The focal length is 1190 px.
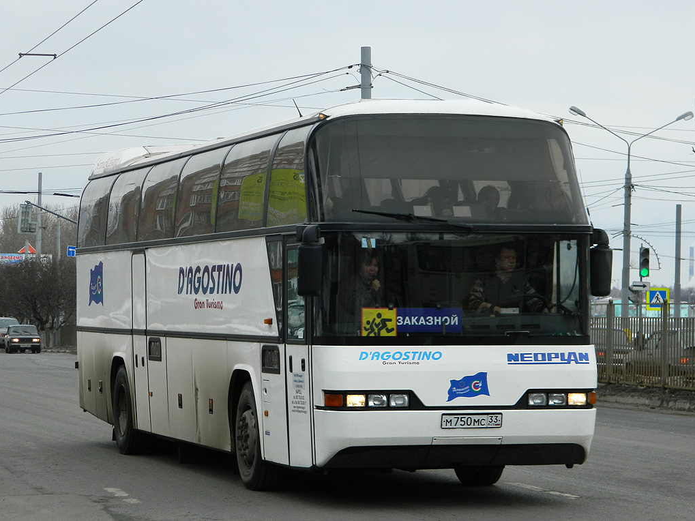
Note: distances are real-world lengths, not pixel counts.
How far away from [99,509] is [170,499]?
815 mm

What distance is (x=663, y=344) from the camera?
23154mm

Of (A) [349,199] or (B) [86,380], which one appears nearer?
(A) [349,199]

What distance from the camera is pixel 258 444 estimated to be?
10297mm

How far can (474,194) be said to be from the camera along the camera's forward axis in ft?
31.2

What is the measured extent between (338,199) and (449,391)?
173 centimetres

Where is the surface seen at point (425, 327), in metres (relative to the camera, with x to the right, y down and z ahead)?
(0.60, 0.52, 9.21)

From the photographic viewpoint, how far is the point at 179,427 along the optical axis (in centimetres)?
1252

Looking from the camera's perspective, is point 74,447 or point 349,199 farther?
point 74,447

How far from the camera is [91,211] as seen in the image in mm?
16110

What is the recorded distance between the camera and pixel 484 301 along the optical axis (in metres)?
9.35

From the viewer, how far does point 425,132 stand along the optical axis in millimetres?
9680

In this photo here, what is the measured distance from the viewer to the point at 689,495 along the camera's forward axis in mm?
10319

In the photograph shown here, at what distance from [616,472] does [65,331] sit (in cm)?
6859

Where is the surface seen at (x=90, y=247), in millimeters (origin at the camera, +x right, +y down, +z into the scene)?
(-3444, -169, 15915)

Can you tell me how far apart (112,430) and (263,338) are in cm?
798

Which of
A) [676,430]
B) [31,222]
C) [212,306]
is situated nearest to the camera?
[212,306]

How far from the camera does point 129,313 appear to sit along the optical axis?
1415 cm

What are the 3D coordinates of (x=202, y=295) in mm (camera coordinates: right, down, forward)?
(-1436, 349, 11797)

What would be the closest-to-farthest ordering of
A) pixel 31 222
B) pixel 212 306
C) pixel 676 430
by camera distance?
pixel 212 306, pixel 676 430, pixel 31 222

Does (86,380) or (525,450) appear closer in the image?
(525,450)

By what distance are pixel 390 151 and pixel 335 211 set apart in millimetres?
710

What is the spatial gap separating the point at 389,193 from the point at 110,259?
654 centimetres
